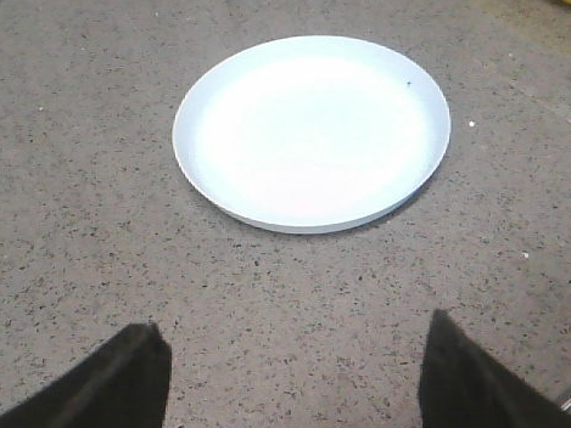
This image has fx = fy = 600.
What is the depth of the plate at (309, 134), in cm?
39.7
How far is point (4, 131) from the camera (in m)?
0.443
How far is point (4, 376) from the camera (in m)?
0.321
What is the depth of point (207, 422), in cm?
29.8
